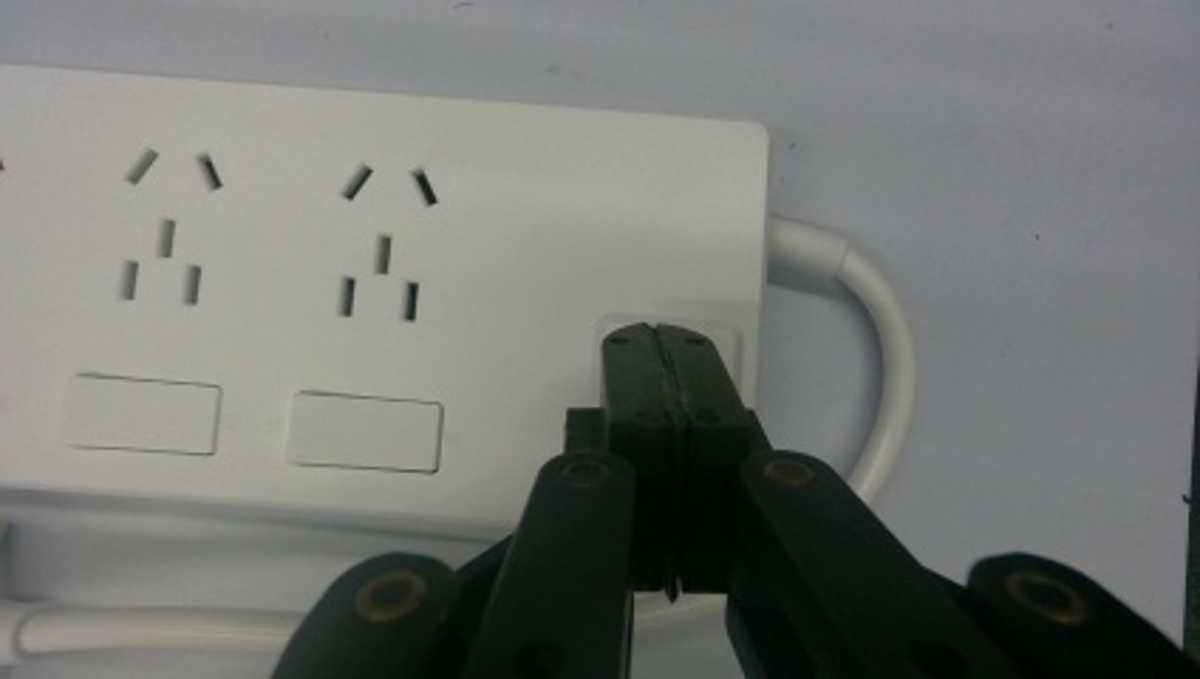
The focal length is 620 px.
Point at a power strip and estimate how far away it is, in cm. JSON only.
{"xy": [324, 275], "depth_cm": 12.1}
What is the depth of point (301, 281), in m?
0.121
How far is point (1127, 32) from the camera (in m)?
0.151
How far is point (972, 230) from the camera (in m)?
0.147
